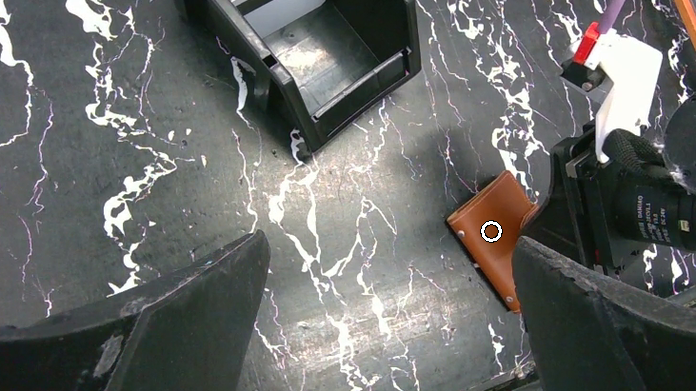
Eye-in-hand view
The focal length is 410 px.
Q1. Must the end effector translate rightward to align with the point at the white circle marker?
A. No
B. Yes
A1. B

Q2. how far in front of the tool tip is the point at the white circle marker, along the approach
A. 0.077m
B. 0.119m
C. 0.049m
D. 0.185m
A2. B

